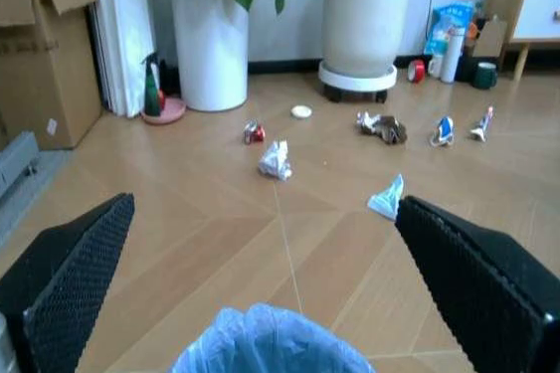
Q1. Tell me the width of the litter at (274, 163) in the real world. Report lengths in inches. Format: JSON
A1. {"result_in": 3.9}

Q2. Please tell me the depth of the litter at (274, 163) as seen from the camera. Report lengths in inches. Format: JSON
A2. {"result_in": 43.7}

